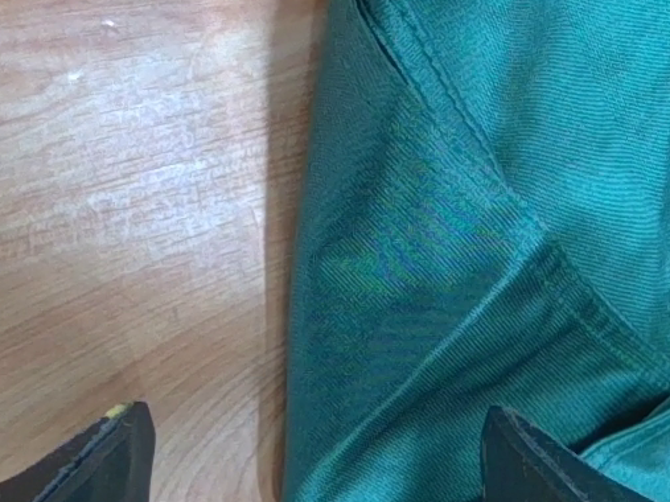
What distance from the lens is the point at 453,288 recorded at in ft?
0.586

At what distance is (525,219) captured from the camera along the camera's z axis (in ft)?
0.614

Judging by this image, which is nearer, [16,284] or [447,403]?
[16,284]

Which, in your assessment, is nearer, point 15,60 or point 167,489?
point 15,60

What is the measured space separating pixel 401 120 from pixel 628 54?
0.223 ft

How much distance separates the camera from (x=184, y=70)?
0.147 meters

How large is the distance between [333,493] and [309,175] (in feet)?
0.213

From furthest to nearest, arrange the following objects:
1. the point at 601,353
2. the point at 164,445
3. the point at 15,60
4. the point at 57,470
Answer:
1. the point at 601,353
2. the point at 164,445
3. the point at 15,60
4. the point at 57,470

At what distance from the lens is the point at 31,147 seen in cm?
13.6

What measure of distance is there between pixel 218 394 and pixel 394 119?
0.061m

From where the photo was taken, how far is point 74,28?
137 millimetres

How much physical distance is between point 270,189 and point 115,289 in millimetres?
34

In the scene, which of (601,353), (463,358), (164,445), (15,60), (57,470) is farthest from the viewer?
(601,353)

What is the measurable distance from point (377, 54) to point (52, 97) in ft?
0.190

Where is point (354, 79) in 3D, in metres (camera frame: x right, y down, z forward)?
(0.003, -0.031, 0.160)

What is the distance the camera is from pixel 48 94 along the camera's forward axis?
13.6cm

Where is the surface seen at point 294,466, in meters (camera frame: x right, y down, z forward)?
(-0.008, 0.043, 0.167)

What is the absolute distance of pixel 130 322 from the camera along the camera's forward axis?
0.488 ft

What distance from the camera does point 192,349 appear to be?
156 mm

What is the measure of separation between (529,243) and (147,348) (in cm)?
8.6

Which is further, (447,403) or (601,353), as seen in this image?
(601,353)

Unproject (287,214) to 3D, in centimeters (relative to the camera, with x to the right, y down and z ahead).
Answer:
(-0.9, -0.6, 16.1)

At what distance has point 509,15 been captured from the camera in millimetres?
179
